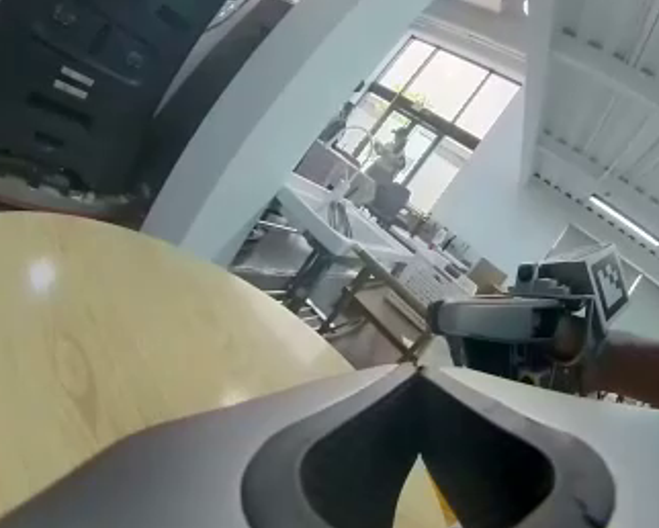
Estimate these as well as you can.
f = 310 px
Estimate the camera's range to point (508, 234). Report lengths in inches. Approximately 127 in.
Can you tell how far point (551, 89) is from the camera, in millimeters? Approximately 2061 mm.
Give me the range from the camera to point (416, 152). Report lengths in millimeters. Approximately 3348 mm.
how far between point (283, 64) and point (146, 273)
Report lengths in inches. Approximately 23 in.
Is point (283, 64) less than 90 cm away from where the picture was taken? Yes.
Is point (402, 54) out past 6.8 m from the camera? No.
